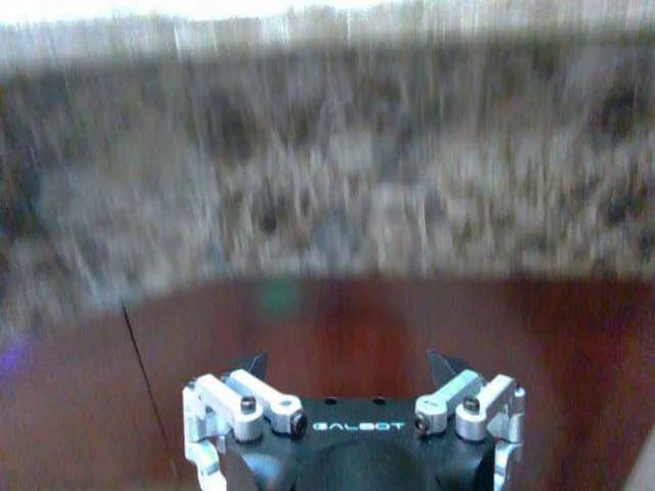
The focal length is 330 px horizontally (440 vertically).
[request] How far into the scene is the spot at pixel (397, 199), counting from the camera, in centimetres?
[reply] 31 centimetres
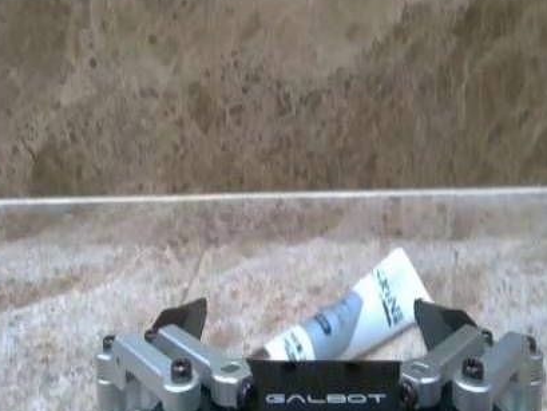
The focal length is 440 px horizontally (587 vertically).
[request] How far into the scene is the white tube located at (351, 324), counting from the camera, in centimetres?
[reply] 23 centimetres
